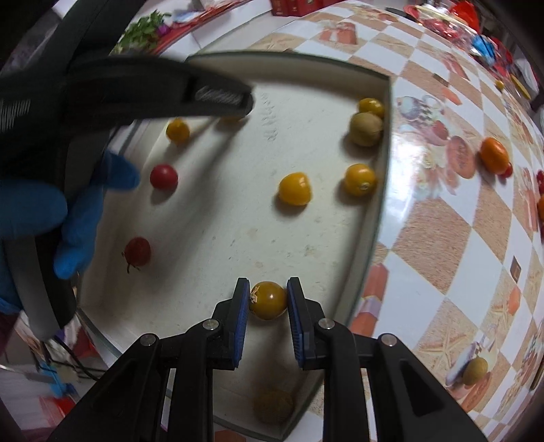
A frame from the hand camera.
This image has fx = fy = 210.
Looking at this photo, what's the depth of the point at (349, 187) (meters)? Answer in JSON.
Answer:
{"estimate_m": 0.128}
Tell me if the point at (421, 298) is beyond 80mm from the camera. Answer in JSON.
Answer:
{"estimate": true}
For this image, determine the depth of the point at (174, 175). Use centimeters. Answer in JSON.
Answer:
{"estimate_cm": 15.1}
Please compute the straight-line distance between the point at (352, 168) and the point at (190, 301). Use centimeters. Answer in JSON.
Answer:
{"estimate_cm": 14.6}
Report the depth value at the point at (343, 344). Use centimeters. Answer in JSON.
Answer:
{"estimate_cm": 6.3}
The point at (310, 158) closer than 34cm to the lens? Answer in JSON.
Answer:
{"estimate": true}
